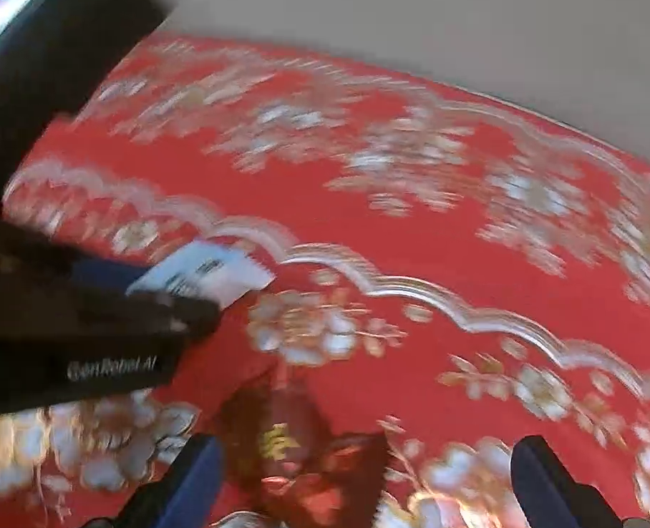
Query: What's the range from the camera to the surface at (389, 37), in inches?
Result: 17.8 in, roughly.
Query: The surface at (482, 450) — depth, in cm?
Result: Roughly 16.2 cm from the viewpoint.
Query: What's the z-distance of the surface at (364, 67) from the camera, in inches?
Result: 18.0 in, roughly.
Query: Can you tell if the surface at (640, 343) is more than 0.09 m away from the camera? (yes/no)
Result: yes
